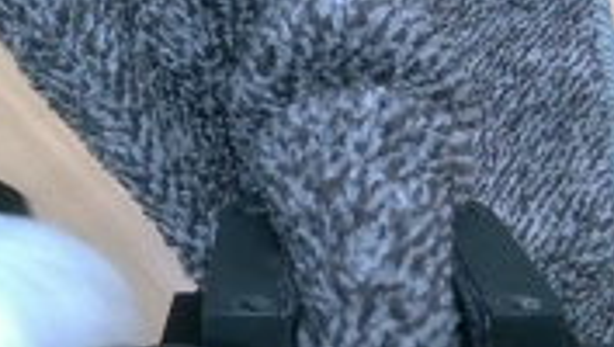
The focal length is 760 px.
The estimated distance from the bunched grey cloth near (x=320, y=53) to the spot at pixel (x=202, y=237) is 3.0cm.
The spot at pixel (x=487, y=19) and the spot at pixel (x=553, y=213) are 5.1cm apart.
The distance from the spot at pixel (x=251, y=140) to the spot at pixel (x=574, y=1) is 10.4cm.
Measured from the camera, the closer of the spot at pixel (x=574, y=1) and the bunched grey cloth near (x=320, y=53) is the bunched grey cloth near (x=320, y=53).
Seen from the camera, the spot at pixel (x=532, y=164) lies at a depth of 14.1cm.
